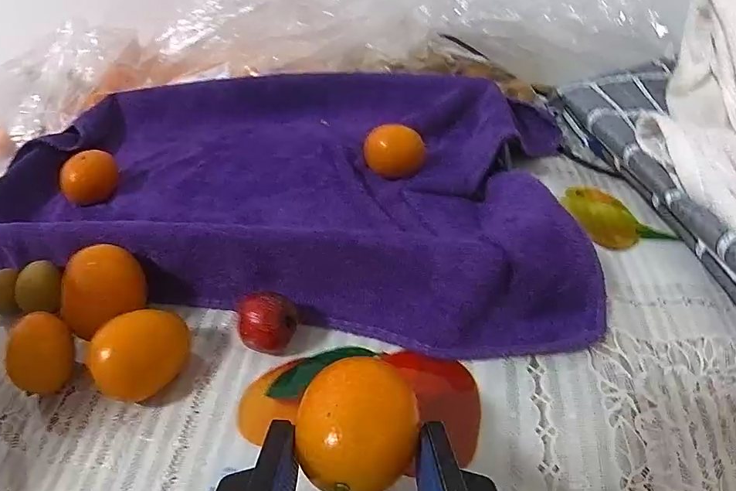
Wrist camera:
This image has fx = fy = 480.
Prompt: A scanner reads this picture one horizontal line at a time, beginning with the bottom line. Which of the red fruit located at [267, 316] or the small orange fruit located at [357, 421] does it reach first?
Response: The small orange fruit.

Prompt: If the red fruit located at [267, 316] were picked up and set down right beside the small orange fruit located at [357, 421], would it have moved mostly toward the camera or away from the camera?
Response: Toward the camera.

